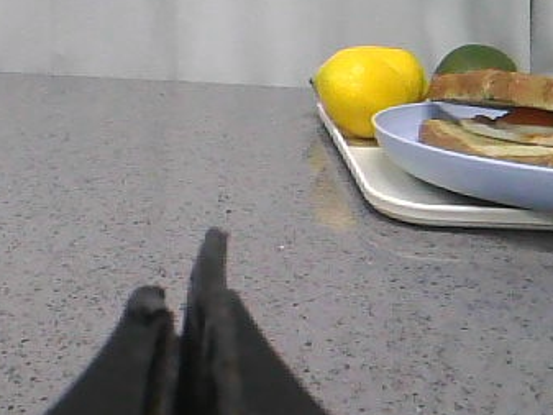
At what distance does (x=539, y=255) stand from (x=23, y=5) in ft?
1.728

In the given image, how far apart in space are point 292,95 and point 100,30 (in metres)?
0.196

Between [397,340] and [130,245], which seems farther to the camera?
[130,245]

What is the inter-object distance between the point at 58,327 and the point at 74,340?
0.013 m

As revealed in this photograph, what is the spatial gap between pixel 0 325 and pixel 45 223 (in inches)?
4.27

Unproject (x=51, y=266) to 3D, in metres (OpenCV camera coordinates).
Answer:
(-0.108, 0.029, 0.382)

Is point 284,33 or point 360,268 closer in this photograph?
point 360,268

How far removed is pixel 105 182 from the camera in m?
0.496

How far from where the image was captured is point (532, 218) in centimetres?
45.9

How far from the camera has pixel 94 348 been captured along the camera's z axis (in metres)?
0.318

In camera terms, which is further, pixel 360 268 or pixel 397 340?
pixel 360 268

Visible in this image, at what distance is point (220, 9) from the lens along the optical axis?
762mm

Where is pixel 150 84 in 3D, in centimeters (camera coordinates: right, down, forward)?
(-12.2, -11.9, 76.8)

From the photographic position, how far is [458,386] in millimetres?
317

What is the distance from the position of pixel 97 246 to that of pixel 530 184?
22.7 centimetres

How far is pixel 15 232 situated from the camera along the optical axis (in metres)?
0.416

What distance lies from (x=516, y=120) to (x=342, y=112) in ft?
0.401

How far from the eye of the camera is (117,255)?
39.9 cm

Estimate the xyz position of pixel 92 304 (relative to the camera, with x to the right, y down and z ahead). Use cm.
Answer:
(-8.1, 4.3, 35.2)

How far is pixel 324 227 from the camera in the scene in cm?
45.6

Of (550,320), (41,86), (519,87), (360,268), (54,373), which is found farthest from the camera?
(41,86)

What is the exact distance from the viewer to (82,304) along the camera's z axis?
351 mm

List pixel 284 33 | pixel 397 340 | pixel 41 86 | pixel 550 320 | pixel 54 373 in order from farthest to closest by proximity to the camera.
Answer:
pixel 284 33 → pixel 41 86 → pixel 550 320 → pixel 397 340 → pixel 54 373
